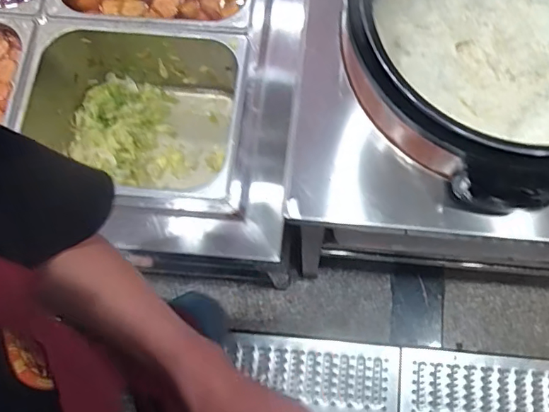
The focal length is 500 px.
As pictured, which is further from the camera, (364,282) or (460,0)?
(364,282)

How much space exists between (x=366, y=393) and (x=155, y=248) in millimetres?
887

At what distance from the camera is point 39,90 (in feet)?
2.67

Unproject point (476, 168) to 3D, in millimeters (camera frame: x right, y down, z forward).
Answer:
(237, -44, 571)

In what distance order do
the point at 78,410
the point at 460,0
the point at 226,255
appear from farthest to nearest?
1. the point at 460,0
2. the point at 226,255
3. the point at 78,410

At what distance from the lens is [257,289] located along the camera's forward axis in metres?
1.40

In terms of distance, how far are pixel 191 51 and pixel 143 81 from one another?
144 mm

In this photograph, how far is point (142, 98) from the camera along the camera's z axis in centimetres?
88.5

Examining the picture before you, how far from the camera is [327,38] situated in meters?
0.70

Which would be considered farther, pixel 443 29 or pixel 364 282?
pixel 364 282

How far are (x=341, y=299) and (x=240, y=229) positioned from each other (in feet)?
2.59

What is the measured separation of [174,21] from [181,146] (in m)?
0.20

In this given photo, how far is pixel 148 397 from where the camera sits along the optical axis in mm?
460

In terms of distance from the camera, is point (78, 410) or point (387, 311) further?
point (387, 311)

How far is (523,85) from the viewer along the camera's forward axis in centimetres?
72.2

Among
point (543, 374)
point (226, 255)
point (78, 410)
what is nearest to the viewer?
point (78, 410)

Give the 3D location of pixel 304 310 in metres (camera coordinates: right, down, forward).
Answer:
(0.084, 0.291, 1.386)

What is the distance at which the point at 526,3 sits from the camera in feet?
2.41

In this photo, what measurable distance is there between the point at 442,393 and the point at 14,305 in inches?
50.65

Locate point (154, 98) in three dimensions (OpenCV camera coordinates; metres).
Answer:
(-0.209, -0.188, 0.887)

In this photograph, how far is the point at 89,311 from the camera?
15.36 inches

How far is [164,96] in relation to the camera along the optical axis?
886 millimetres

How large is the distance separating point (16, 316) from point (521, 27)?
762mm
